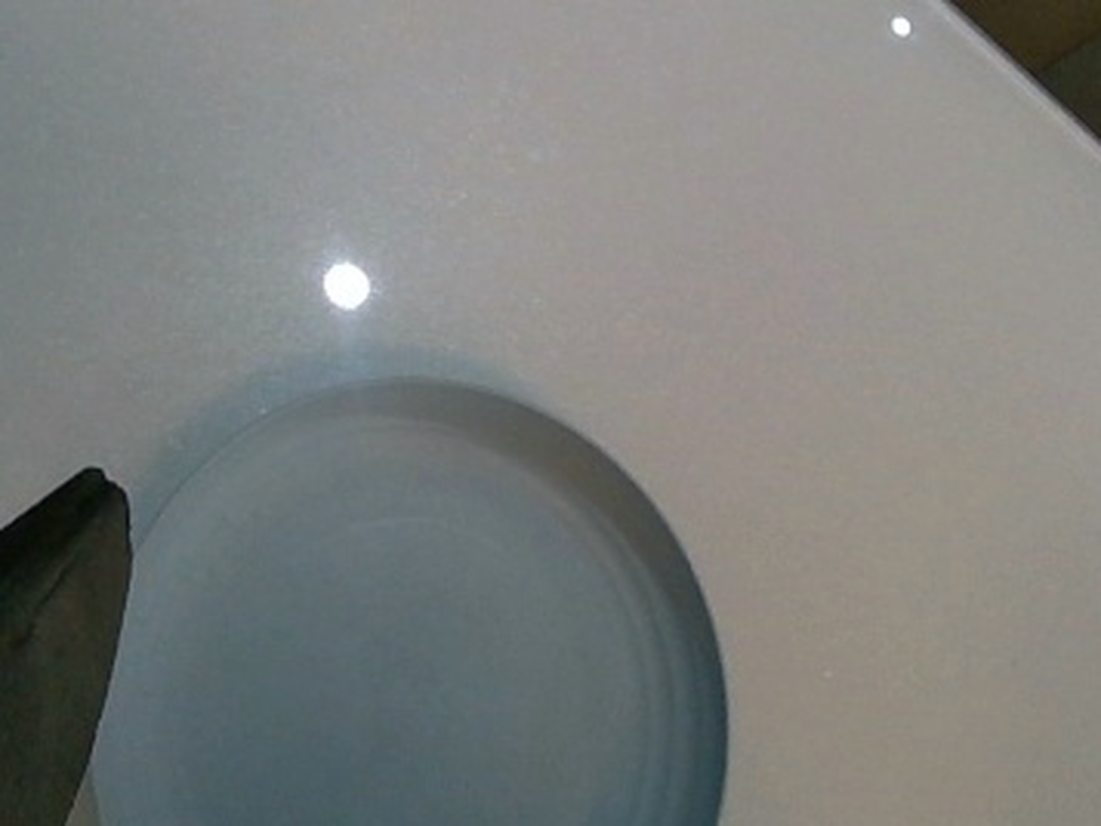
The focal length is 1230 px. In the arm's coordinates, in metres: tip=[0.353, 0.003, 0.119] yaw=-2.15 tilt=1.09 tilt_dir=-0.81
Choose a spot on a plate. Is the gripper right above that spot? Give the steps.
Plate: at (408, 691)
Spot straight below the gripper: (86, 820)
Offset right in the picture: about 0.088 m
Offset up in the picture: about 0.041 m
Picture right, in the arm's axes = (cos(yaw), sin(yaw)) = (cos(-2.15), sin(-2.15)) = (-0.547, -0.837)
Picture up, in the arm's axes = (-sin(yaw), cos(yaw)) = (0.837, -0.547)
Move = offset right * picture right + offset up * picture up = 0.088 * (-0.547, -0.837) + 0.041 * (0.837, -0.547) = (-0.014, -0.096) m
Target = tip + move = (0.353, 0.003) + (-0.014, -0.096) = (0.339, -0.093) m
Length of the move = sqrt((-0.014)^2 + (-0.096)^2) = 0.097 m
Lined up (within 0.02 m)? 0.097 >= 0.02, so no
